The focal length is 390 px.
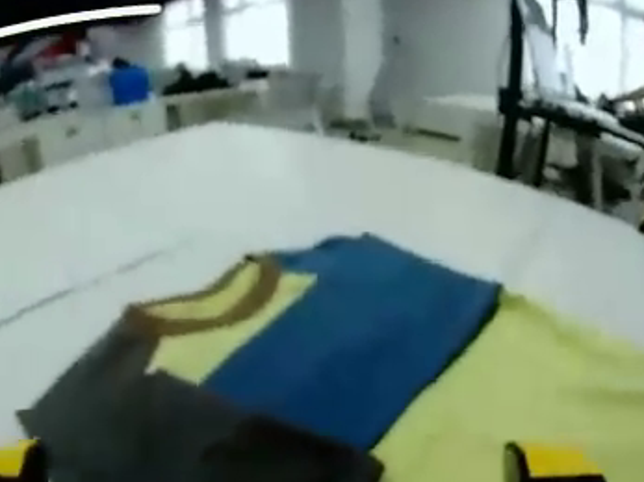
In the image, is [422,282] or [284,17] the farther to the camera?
[284,17]

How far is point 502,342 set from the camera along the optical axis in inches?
9.95

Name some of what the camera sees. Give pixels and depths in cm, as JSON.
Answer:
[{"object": "garment", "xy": [349, 347], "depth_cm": 24.5}]

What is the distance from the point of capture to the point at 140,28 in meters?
5.33

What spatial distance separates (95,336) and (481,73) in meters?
4.61

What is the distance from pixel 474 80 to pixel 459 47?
16.56 inches

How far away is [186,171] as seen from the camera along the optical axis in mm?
636

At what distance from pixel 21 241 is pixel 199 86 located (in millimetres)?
2300

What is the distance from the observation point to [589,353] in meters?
0.24

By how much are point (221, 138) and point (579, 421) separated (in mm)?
857

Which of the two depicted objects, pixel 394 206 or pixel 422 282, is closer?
pixel 422 282

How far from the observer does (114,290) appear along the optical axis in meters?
0.31

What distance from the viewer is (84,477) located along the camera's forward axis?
142 mm

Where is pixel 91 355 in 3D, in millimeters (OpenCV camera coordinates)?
(-157, 76, 229)

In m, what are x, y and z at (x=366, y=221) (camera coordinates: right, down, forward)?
(0.050, -0.022, 0.440)

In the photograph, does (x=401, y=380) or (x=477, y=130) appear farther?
(x=477, y=130)

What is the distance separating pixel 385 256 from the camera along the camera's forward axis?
34.9 centimetres

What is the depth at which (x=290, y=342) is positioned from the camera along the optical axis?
25.0 cm
